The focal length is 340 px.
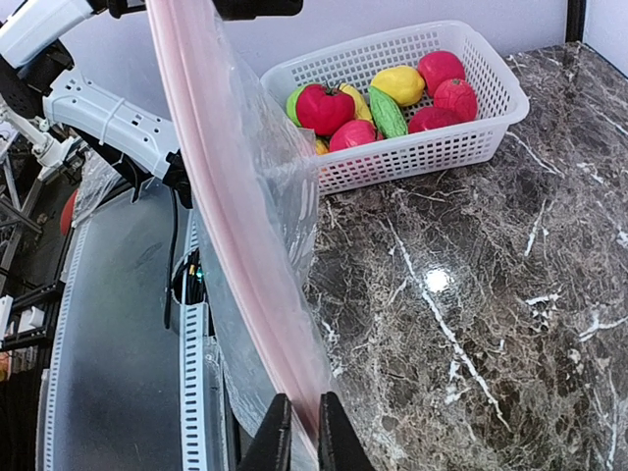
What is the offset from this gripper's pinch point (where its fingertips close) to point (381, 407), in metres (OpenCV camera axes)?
(0.076, 0.119, 0.206)

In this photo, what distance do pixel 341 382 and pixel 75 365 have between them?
492mm

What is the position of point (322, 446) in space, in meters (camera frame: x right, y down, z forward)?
(0.004, 0.048, 0.066)

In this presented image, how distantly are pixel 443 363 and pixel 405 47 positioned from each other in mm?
460

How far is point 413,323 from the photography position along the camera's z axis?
332 mm

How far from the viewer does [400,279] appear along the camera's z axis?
363 millimetres

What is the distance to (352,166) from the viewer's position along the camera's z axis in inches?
15.13

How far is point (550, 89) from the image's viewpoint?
0.41 m

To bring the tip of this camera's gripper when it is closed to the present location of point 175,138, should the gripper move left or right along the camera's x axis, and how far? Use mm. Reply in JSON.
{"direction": "left", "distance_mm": 160}

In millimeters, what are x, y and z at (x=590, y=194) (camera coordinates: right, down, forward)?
(355, -51, 311)

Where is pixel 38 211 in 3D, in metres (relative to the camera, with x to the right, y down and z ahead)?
(-2.909, -0.269, 2.875)

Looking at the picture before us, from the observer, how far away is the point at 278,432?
0.232 ft

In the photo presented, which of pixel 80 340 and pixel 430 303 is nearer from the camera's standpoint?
pixel 430 303

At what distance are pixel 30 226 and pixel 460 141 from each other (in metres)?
3.67

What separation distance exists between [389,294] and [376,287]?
1.8 centimetres

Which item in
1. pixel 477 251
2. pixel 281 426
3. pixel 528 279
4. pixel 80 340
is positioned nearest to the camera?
pixel 281 426

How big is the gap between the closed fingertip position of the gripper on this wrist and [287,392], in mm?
16

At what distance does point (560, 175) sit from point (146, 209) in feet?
2.30

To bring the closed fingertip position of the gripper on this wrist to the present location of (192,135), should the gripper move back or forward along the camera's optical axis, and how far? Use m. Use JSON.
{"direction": "back", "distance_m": 0.031}

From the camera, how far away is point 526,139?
38.5 centimetres

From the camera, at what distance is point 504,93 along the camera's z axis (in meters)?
0.33

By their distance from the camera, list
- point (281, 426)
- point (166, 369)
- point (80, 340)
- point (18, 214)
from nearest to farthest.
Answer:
1. point (281, 426)
2. point (166, 369)
3. point (80, 340)
4. point (18, 214)

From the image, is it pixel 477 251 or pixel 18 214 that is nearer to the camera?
pixel 477 251

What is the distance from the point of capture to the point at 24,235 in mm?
2635

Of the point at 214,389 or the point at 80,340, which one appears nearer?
the point at 214,389

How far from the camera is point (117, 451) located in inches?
14.47

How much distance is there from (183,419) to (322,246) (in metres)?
0.29
